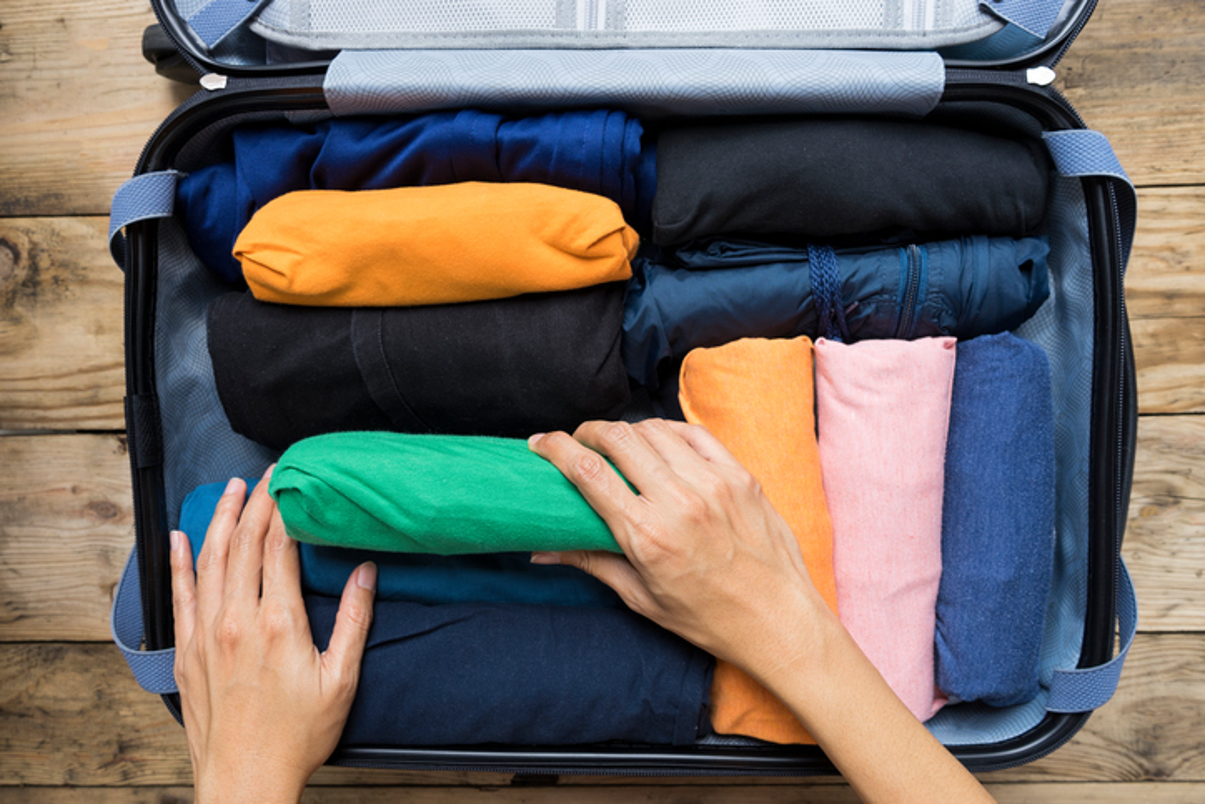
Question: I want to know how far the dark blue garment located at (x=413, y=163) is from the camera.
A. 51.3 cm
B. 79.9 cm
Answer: A

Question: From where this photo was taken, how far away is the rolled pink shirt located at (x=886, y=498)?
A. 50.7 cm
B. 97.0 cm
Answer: A

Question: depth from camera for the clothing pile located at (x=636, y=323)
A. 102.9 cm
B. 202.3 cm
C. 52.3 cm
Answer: C

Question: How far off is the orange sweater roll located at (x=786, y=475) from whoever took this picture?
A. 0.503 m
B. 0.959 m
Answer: A

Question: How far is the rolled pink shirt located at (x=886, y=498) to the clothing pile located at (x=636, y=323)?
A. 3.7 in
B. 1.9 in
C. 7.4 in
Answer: C

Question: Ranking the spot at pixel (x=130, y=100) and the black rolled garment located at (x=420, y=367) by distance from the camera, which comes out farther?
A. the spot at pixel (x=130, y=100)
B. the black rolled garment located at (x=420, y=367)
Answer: A

